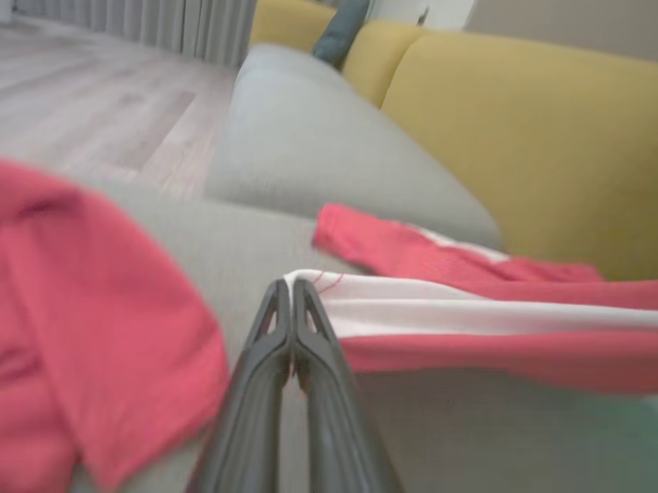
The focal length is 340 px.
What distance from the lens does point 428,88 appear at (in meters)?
1.18

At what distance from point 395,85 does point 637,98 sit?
38.52 inches

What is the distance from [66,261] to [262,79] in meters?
1.11

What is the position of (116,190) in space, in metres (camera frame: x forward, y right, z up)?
(0.312, -0.210, 0.057)

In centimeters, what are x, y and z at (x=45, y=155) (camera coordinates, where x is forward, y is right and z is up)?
(97.9, -91.3, 30.0)

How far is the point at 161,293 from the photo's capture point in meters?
0.17

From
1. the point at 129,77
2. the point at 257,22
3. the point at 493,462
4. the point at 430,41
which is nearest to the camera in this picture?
the point at 493,462

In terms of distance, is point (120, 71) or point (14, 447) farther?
point (120, 71)

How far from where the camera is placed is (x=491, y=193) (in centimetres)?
80.1

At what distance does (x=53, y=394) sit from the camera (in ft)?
0.41

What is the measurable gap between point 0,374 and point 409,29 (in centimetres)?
179.1

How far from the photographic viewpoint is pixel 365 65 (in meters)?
1.81

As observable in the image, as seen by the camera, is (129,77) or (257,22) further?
(257,22)

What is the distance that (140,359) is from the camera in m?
0.15

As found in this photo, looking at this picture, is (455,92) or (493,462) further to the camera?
(455,92)

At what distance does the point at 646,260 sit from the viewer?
64.7 centimetres

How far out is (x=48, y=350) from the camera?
129 millimetres

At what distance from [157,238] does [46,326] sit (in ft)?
0.45

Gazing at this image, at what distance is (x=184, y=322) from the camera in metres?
0.17

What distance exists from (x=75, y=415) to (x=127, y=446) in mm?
25

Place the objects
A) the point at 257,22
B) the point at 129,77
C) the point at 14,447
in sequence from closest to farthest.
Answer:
the point at 14,447, the point at 129,77, the point at 257,22

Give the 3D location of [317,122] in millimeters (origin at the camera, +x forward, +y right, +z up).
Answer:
(780, -27, 284)

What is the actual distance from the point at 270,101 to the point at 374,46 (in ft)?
3.75
